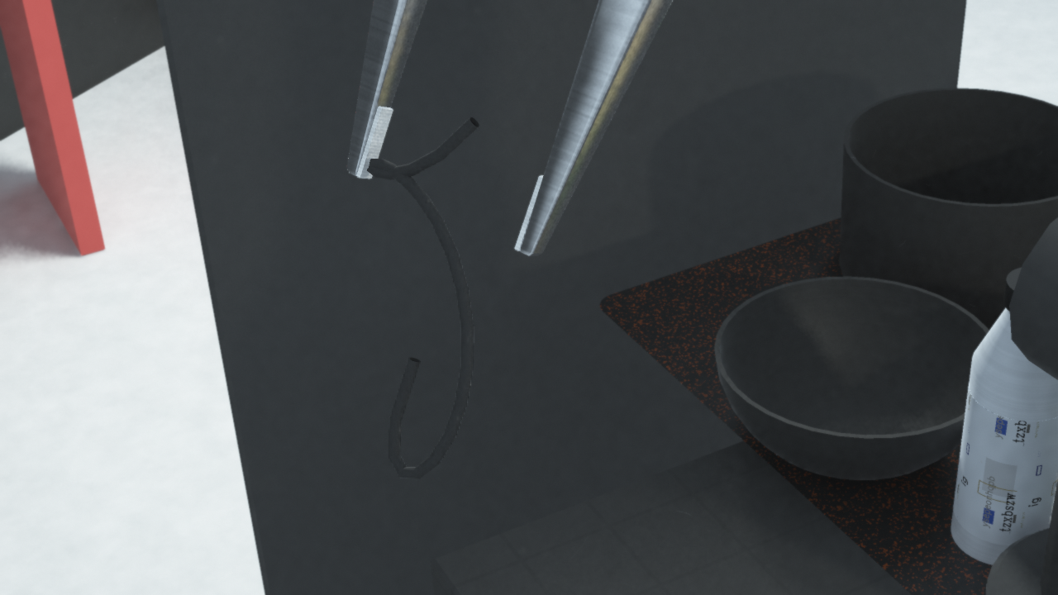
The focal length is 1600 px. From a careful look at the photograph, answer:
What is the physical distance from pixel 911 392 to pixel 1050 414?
6.79 inches

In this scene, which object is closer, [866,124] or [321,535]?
[866,124]

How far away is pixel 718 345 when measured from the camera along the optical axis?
0.932 m

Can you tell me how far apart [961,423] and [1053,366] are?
16.2 centimetres

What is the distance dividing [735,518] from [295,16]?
0.452m

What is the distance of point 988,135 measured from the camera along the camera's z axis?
1.139m

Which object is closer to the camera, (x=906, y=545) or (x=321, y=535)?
(x=906, y=545)

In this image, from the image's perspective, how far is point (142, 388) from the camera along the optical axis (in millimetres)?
2649

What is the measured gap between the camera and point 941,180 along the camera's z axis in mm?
1164

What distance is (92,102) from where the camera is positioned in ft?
11.812

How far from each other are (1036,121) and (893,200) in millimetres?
166

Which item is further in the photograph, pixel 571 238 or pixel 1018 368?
pixel 571 238

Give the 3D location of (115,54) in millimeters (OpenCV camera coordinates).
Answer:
(-958, -564, 3705)

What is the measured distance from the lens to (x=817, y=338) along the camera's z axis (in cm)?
99.3

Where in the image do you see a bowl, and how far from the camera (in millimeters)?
(850, 373), 989 millimeters

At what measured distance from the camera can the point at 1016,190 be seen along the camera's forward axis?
3.763 ft

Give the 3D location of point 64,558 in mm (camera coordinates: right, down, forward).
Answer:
(-668, 375, 2302)

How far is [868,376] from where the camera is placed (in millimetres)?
986
